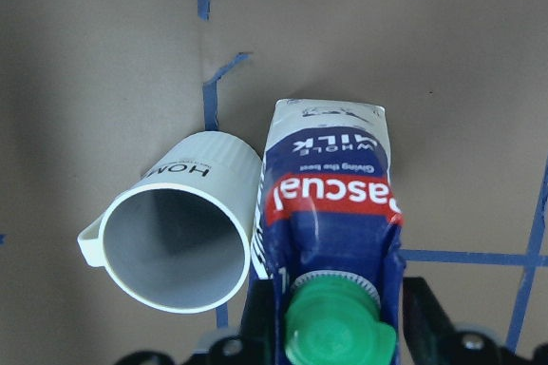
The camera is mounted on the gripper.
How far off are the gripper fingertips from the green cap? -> About 1.8 cm from the green cap.
